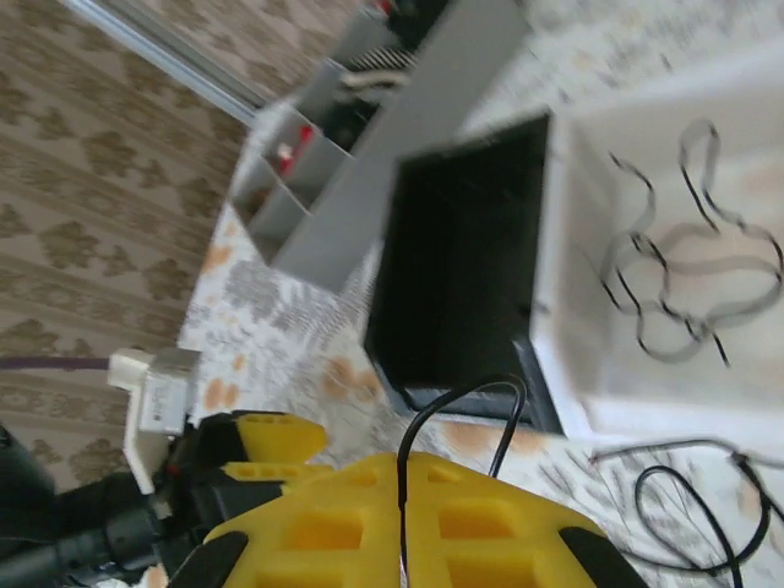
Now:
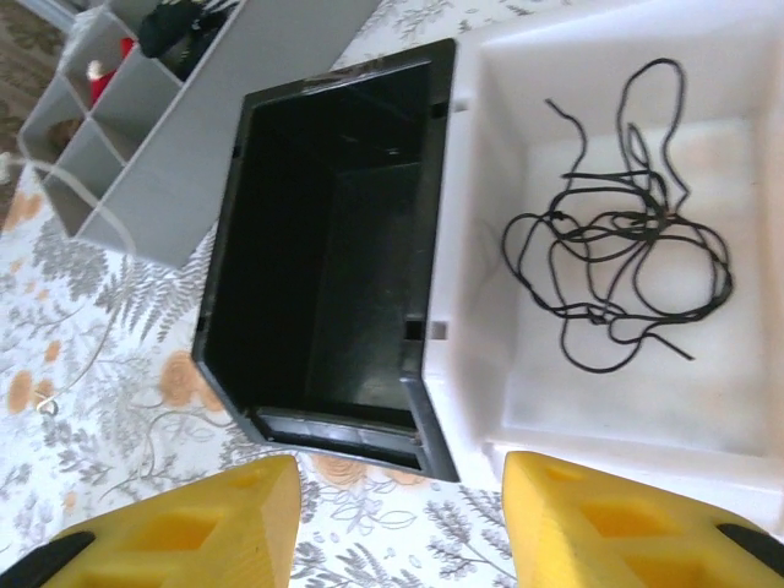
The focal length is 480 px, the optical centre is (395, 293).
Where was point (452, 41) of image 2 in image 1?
[550, 113]
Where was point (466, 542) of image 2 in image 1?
[572, 496]
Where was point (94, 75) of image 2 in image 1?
[286, 154]
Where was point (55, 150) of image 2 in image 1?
[251, 209]
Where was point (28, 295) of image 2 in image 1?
[220, 321]
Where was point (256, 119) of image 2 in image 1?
[406, 176]
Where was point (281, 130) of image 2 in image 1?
[423, 185]
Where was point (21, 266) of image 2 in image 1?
[214, 300]
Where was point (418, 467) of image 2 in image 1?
[529, 422]
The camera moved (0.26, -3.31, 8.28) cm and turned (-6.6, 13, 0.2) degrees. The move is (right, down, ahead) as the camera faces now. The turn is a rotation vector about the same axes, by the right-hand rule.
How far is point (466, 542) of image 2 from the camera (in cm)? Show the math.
Same point in image 1: (572, 496)
Lens distortion: small
Without the rotation = (572, 496) rotated by (6.6, -13, -0.2) degrees = (452, 424)
Disparity in y = 424 - 542 = -118 px
Pixels from centre = 424 - 293 = 131 px
Depth = (focal length · move down - pixels from centre · move ahead) / disparity = (480 · (-3.31) - 131 · 8.28) / (-118) = (-1588.8 - 1084.68) / (-118) = -2673.48 / (-118) = 22.7 cm
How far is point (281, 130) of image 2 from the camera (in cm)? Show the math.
Same point in image 1: (423, 185)
Lens distortion: small
Without the rotation = (423, 185) rotated by (6.6, -13, -0.2) degrees = (312, 123)
Disparity in x = 312 - 281 = 31 px
Pixels from centre = 312 - 395 = -83 px
Depth = (focal length · move right - pixels from centre · move ahead) / disparity = (480 · 0.26 - (-83) · 8.28) / 31 = (124.8 - (-687.24)) / 31 = 812.04 / 31 = 26.2 cm
